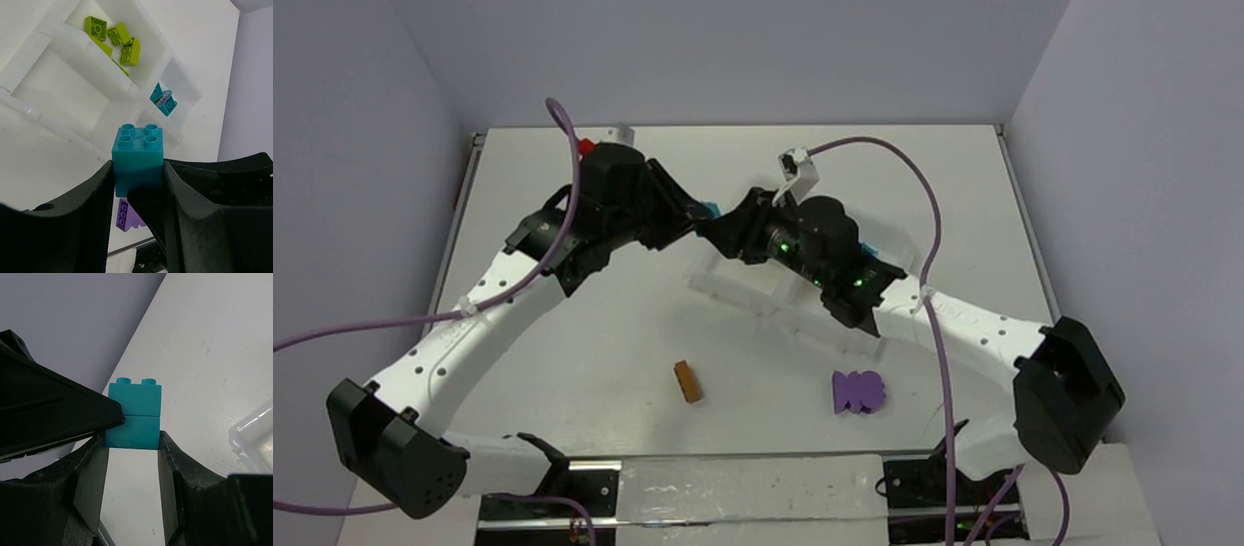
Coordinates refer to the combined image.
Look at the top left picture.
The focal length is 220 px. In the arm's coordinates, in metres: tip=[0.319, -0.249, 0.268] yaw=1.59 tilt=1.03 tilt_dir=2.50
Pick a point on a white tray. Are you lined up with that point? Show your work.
White tray: at (20, 102)
Spot straight below the gripper: (138, 164)
Gap right in the picture ≈ -0.018 m
Gap up in the picture ≈ 0.042 m
Picture right, in the arm's axes = (cos(yaw), sin(yaw)) = (cos(1.59), sin(1.59)) = (-0.019, 1.000)
Picture up, in the arm's axes = (-sin(yaw), cos(yaw)) = (-1.000, -0.019)
Move = gap right × picture right + gap up × picture up = -0.018 × (-0.019, 1.000) + 0.042 × (-1.000, -0.019) = (-0.042, -0.019) m
Target = tip + move = (0.319, -0.249) + (-0.042, -0.019) = (0.277, -0.268) m
Distance to move = √((-0.042)² + (-0.019)²) = 0.046 m
Lined up (within 0.02 m)? 0.046 ≥ 0.02, so no
